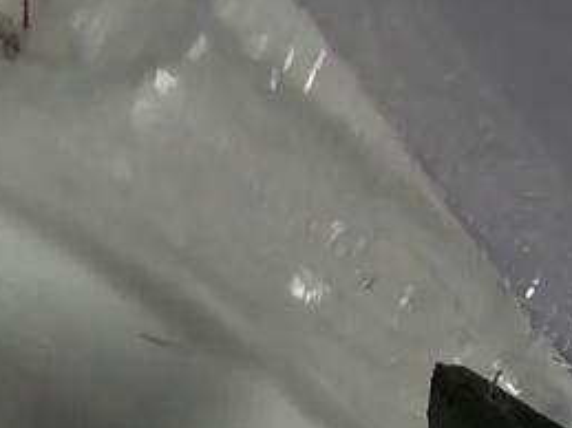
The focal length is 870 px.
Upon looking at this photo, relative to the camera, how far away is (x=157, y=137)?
173mm

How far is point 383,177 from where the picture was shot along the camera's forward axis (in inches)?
8.37

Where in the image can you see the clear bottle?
(299,190)

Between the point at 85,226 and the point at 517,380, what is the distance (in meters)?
0.142

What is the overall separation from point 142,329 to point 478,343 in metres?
0.105

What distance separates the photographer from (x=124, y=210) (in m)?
0.169

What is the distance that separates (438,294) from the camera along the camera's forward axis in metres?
0.228

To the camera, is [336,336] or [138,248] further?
[336,336]

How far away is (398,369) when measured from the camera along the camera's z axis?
0.216 metres

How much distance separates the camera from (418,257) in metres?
0.222

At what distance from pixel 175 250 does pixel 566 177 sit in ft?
0.308

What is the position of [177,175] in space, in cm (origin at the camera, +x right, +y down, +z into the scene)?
(-2.2, -0.8, 17.5)

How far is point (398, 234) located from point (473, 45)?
0.050 m

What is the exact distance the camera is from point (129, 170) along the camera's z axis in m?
0.169

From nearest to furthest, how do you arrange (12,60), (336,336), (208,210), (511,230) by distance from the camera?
(12,60) < (208,210) < (336,336) < (511,230)

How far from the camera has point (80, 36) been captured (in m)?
0.164

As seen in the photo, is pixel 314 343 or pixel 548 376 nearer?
pixel 314 343

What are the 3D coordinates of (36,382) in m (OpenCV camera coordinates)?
(-0.047, 0.032, 0.158)
